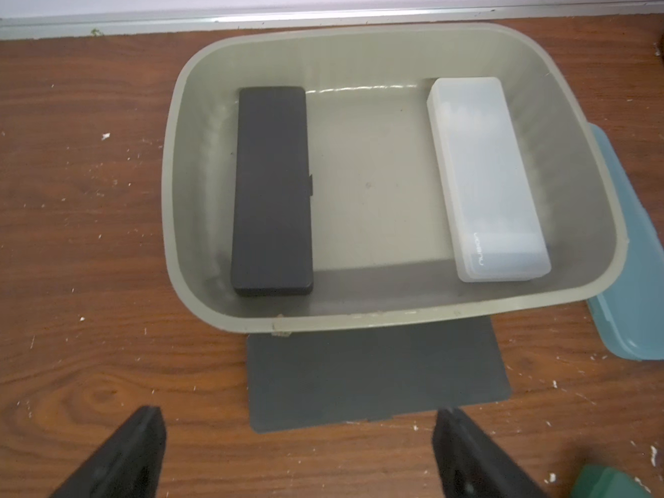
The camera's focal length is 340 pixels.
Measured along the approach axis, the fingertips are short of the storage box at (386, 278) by 18.1 cm.
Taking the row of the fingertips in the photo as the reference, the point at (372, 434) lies below it.
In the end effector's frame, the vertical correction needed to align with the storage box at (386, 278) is 9.7 cm down.
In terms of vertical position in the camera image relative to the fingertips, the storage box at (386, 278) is further up.
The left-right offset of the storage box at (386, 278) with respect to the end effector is 7.9 cm right.
